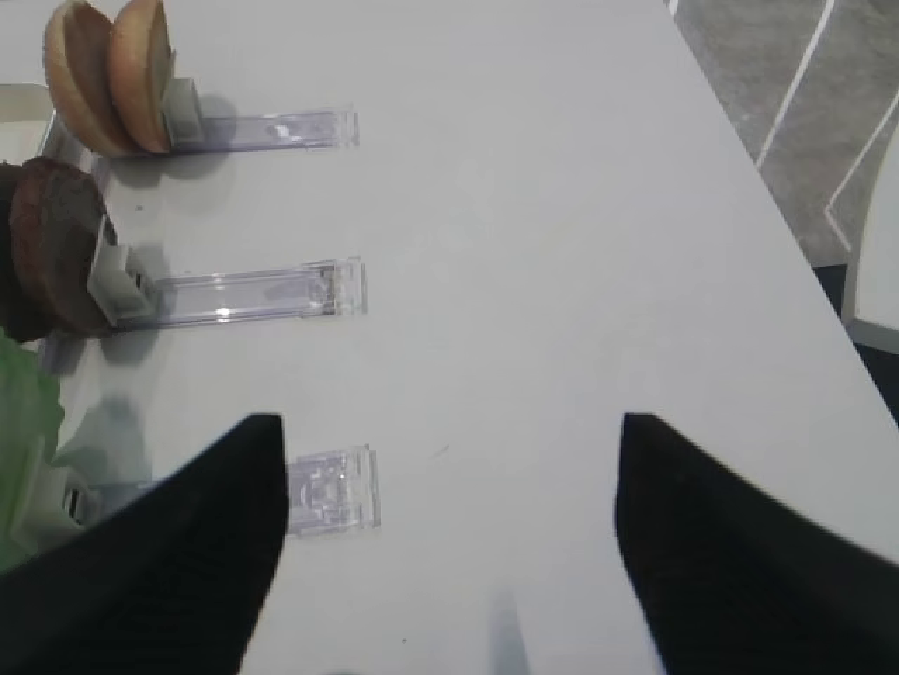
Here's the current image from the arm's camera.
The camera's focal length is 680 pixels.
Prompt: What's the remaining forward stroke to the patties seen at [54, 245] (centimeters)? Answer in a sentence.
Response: In the pointing direction, the distance still to close between the jaws and the patties seen at [54, 245] is 21.5 cm.

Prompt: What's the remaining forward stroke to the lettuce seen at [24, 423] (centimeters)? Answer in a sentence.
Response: In the pointing direction, the distance still to close between the jaws and the lettuce seen at [24, 423] is 15.4 cm.

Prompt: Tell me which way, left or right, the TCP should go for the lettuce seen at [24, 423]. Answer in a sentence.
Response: Compared with the jaws, the lettuce seen at [24, 423] is off to the left.

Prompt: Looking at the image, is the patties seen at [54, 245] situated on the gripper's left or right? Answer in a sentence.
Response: Measured against the claw, the patties seen at [54, 245] lie left.

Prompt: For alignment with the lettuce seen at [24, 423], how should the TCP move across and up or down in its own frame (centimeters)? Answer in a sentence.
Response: To center the lettuce seen at [24, 423] on the tool axis, the gripper moves 18.1 cm left and 8.3 cm down.

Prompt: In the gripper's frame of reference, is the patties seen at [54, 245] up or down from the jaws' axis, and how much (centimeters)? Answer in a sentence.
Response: The up/down offset of the patties seen at [54, 245] from the tool axis, in the gripper frame, is 2.2 cm down.

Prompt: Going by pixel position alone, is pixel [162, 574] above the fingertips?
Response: No.

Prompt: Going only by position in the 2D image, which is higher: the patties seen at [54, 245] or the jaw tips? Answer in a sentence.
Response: In the 2D image, the patties seen at [54, 245] appears higher than the jaw tips.

